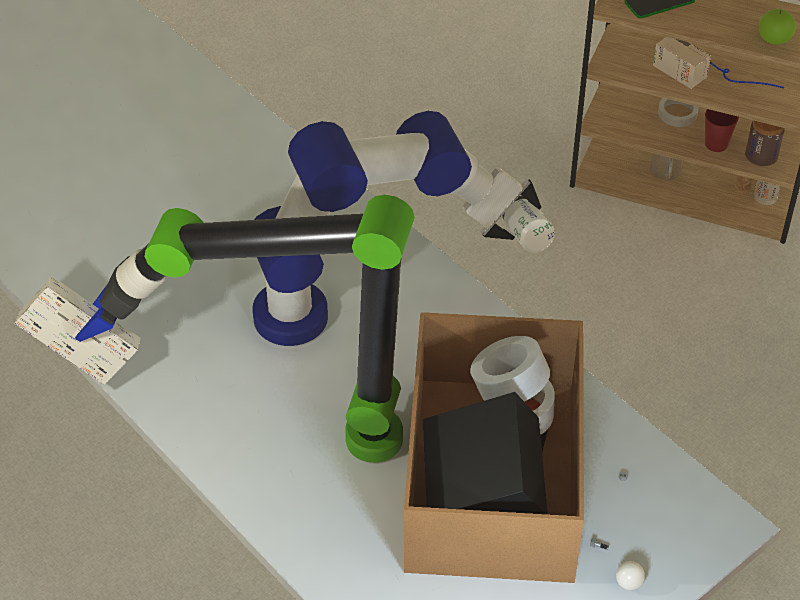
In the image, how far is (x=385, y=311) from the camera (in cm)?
237.9

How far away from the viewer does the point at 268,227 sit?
2354mm

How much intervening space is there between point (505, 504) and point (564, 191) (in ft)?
6.502

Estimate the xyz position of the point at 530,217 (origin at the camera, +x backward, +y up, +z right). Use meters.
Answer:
(-2.829, 0.143, 0.226)

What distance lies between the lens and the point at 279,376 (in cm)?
275.2

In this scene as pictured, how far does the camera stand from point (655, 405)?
3.808 m

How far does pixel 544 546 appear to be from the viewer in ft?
7.924

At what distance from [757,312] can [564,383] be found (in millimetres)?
1415

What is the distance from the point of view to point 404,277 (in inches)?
114.17

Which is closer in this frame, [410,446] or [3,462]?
[410,446]

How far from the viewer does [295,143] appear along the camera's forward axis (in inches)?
102.16

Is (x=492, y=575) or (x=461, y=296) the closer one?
(x=492, y=575)

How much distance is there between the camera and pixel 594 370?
3878 millimetres

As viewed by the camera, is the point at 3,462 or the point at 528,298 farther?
the point at 528,298

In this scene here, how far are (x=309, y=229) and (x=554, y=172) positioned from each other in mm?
2089

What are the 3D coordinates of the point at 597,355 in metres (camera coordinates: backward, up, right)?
(-3.908, -0.133, 0.472)

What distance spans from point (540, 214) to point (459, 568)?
0.682 m
